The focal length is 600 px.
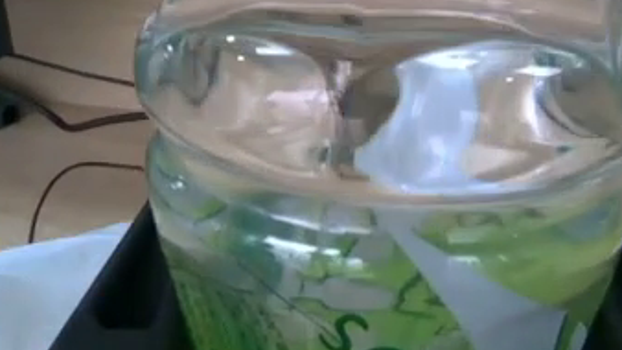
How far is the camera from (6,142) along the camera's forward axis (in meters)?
0.50

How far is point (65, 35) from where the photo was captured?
509mm

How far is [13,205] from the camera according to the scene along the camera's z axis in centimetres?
41.5

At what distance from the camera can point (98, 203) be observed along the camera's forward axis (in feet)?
1.33

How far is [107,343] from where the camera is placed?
0.260 ft

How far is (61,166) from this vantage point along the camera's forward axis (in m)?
0.46

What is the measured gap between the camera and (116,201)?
1.331 ft

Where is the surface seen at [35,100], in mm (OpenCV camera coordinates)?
(-249, -67, 550)

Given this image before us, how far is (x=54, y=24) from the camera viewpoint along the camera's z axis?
1.661 ft

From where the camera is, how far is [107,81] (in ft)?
1.67
